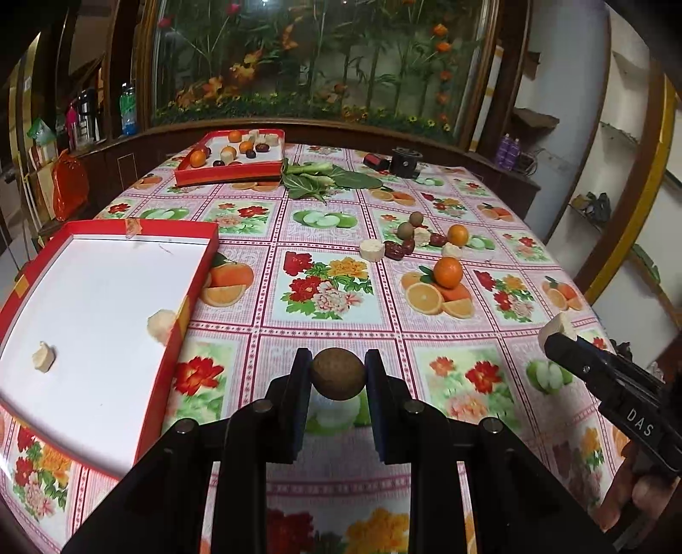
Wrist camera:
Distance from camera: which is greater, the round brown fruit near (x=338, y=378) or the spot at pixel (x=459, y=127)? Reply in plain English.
The spot at pixel (x=459, y=127) is deeper.

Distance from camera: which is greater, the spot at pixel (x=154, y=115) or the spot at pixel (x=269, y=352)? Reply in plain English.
The spot at pixel (x=154, y=115) is deeper.

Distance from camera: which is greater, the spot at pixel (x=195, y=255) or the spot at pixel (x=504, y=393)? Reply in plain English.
The spot at pixel (x=195, y=255) is deeper.

